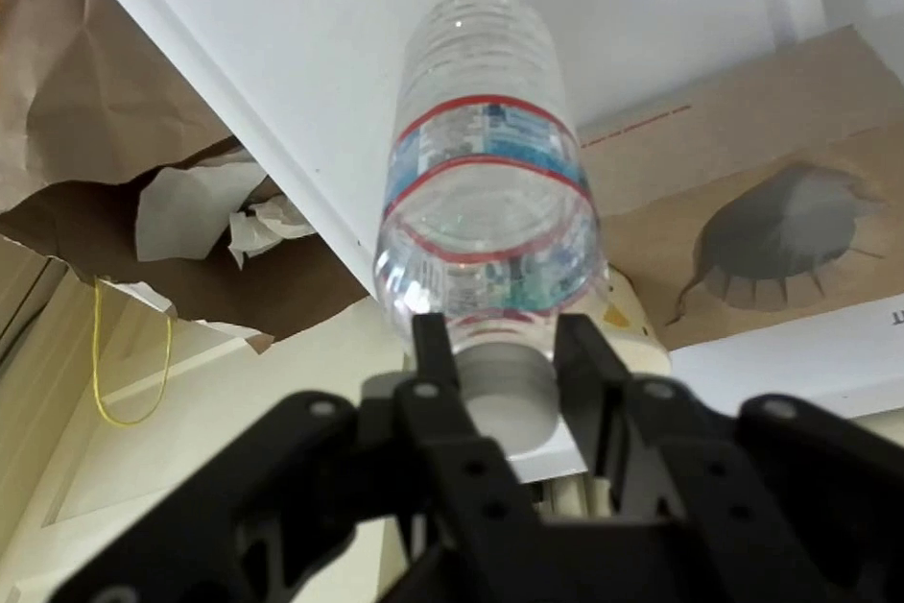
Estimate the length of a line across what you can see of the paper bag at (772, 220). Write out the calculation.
Actual span: about 12.4 cm
Endpoints: (735, 69), (796, 318)
Span in pixels = sqrt((796 - 735)^2 + (318 - 69)^2) = 256 px
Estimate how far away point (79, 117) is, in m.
0.561
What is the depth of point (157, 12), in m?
0.356
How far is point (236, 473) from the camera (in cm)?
10.2
